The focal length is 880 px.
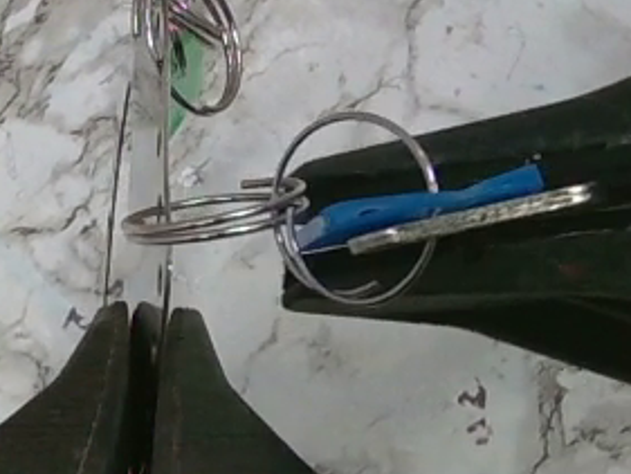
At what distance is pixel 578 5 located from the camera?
0.34m

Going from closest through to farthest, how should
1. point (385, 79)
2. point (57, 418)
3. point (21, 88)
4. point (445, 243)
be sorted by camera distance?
point (57, 418)
point (445, 243)
point (21, 88)
point (385, 79)

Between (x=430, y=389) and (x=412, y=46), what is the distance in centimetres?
12.2

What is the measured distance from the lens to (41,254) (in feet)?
0.94

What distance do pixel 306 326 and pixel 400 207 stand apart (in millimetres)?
189

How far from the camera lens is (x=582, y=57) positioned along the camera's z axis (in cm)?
33.5

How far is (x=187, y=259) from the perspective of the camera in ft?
0.97

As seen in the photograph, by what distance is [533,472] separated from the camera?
1.010ft

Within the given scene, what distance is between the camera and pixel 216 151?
30.4cm

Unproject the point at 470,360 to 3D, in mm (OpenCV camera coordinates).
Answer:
(52, 42, 309)

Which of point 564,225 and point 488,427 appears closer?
point 564,225

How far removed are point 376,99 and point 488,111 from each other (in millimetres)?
41

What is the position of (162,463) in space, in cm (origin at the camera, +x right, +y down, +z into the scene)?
(-1.5, 2.1, 8.3)

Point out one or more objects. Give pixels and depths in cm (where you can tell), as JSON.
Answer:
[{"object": "wire split ring", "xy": [362, 207]}, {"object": "silvery key", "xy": [468, 223], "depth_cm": 11.3}, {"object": "blue tag", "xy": [425, 210], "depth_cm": 11.5}]

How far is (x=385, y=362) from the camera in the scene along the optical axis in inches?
11.95

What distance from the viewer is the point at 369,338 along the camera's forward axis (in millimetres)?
304

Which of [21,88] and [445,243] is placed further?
[21,88]
